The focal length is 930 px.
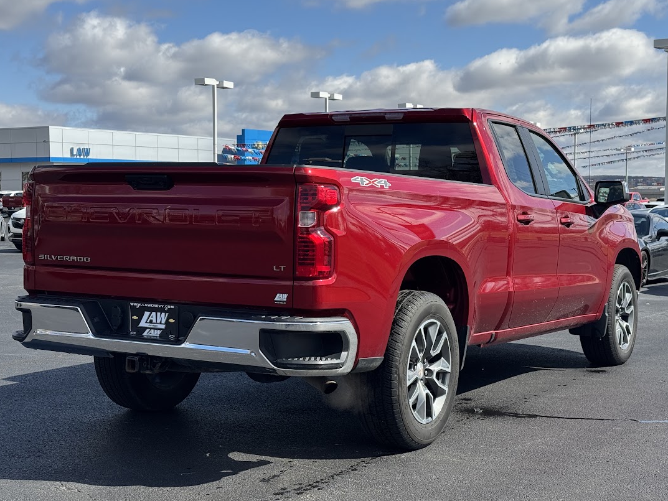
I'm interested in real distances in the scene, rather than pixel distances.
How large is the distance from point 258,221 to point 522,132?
3051mm

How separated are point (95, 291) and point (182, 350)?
72 centimetres

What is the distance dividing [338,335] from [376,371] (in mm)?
497

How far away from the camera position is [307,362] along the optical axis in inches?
180

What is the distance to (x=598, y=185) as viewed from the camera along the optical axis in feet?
25.1

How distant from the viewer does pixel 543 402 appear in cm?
673

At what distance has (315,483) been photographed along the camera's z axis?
4.71 metres

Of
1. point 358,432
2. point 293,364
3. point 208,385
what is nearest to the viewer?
point 293,364

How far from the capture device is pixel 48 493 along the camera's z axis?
14.9ft

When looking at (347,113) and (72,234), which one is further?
(347,113)

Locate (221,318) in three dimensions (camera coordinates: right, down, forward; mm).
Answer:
(-553, 338, 4605)

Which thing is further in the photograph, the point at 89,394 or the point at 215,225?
the point at 89,394

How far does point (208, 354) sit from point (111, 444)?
46.7 inches

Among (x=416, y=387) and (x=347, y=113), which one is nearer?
(x=416, y=387)

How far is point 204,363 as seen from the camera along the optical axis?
15.6ft

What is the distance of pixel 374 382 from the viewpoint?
503 cm

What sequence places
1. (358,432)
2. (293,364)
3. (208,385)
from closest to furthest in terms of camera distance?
(293,364) < (358,432) < (208,385)

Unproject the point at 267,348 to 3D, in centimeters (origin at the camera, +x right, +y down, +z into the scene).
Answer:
(-32, 48, 455)

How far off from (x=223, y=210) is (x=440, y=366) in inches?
66.7

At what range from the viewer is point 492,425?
5990 mm

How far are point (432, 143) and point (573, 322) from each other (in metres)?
2.04

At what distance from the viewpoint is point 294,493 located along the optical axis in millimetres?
4549

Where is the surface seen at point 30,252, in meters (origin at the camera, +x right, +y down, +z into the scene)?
(-1.78, 0.01, 5.42)
